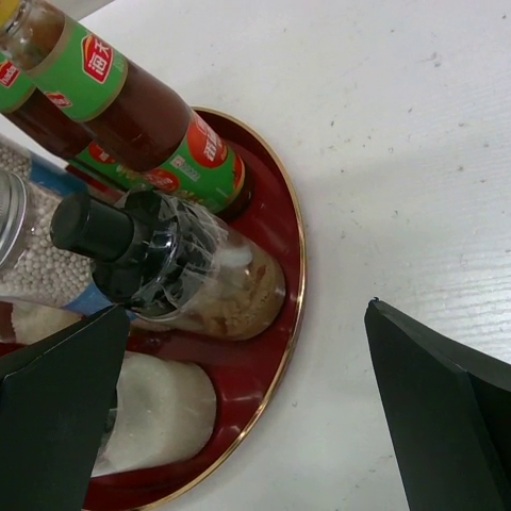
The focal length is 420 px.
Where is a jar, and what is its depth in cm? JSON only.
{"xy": [162, 415], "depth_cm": 22.4}
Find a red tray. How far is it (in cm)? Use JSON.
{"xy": [244, 369], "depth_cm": 26.6}
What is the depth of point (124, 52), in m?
0.45
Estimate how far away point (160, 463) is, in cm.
23.9
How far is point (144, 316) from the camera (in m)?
0.20
